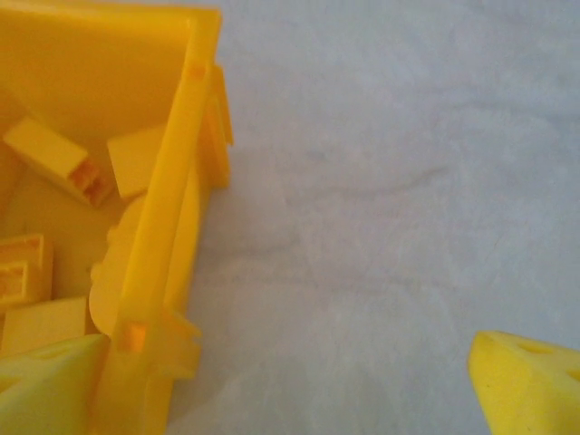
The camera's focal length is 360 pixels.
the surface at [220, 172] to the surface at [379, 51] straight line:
5.7 inches.
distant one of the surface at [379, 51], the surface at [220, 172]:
The surface at [379, 51].
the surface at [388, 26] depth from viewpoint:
9.8 inches.
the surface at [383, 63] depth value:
9.2 inches.
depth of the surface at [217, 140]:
6.1 inches.
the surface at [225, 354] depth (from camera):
6.2 inches.
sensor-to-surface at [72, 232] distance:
6.9 inches.
